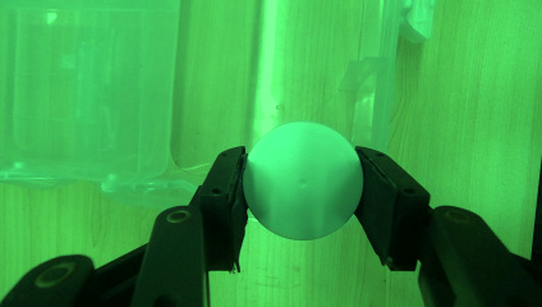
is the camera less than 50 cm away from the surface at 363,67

yes

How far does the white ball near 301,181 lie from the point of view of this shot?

9.1 cm

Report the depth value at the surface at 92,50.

28.4 cm

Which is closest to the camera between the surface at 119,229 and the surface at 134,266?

the surface at 134,266

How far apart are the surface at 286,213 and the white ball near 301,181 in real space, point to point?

1.2 cm

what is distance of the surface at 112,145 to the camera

28.8 cm

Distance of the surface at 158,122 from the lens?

27.9 cm

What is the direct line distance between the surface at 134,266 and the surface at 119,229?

26.4 cm

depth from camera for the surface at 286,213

9.1 cm

